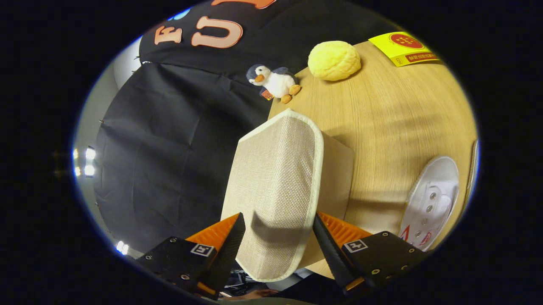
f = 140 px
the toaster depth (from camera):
Toaster not visible
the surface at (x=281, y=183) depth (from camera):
13.2 centimetres
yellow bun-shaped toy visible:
YES
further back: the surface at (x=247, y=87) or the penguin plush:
The surface at (x=247, y=87)
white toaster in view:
NO
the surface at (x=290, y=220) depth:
12.3 centimetres
